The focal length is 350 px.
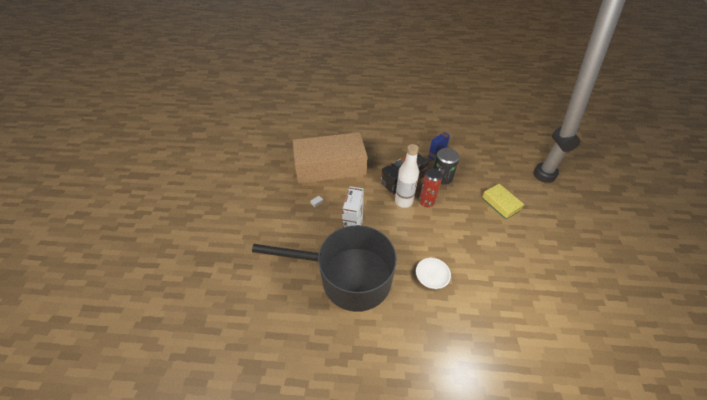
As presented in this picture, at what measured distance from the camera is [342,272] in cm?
98.4

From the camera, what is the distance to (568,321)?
35.30 inches

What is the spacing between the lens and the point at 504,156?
1.30m

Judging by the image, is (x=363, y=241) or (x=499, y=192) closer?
(x=363, y=241)

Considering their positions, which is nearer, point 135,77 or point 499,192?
point 499,192

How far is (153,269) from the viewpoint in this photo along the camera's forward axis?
99.3cm

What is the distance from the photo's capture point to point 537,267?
99.7cm

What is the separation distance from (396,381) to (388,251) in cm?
31.5

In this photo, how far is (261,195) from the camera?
3.860ft

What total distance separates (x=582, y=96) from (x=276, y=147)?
3.293 feet

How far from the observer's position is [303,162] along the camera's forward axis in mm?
1148

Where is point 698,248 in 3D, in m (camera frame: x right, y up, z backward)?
(1.029, -0.146, -1.040)

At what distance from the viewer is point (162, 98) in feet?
5.08

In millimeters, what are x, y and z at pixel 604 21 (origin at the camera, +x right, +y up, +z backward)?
(585, 416, -811)

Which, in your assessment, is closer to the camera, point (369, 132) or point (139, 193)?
point (139, 193)

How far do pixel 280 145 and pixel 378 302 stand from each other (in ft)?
2.41

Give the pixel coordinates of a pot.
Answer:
(350, 266)

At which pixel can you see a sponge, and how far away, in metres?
[502, 201], 1.115 metres

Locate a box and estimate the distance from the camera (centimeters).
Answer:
[438,144], 123.7 centimeters

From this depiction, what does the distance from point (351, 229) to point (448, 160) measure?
41.2 cm
